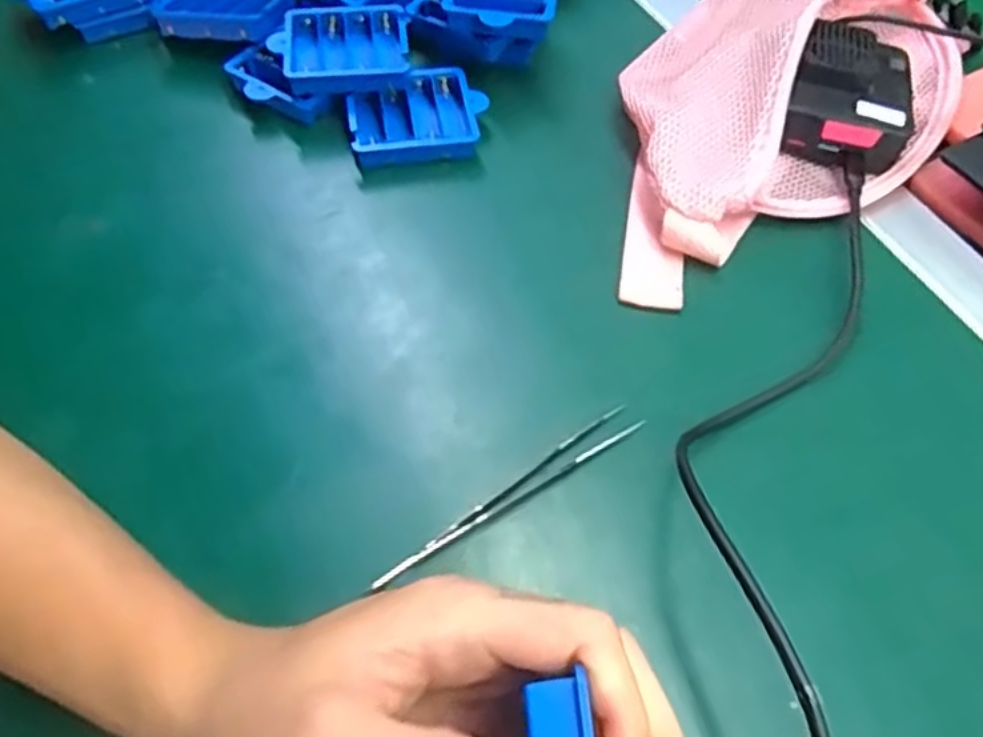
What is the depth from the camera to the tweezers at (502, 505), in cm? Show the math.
Opposite edges: (368, 592), (638, 421)
True size across the line of sight: about 13.1 cm
Size in the image = sqrt((638 - 368)^2 + (592 - 421)^2) = 320 px
Focal length: about 830 px
Distance = focal length * true size / size in the image = 830 * 13.1 / 320 = 34.0 cm
